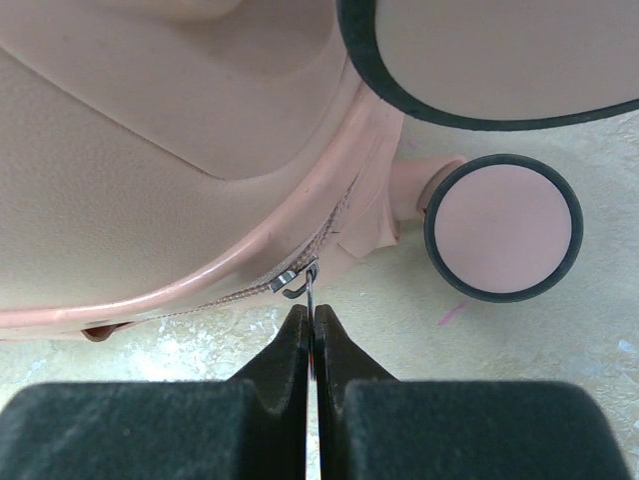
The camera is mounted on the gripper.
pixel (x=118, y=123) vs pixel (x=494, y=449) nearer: pixel (x=494, y=449)
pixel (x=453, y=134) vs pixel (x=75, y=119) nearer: pixel (x=75, y=119)
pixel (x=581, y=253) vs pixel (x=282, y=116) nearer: pixel (x=282, y=116)
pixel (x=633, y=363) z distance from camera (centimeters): 17.7
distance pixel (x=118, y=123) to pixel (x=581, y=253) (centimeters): 19.3
